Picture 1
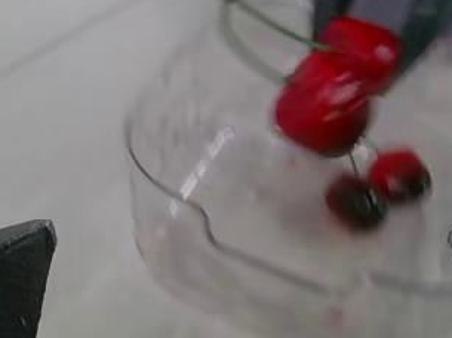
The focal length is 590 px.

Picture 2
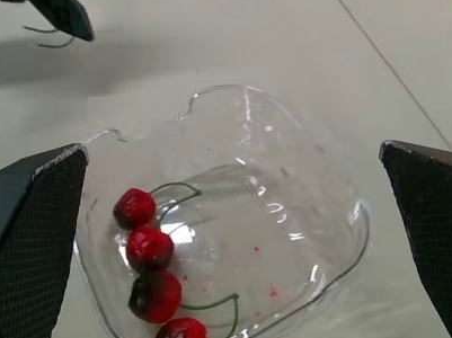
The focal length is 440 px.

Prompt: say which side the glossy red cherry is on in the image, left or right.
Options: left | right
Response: left

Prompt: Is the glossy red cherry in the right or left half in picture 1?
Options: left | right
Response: right

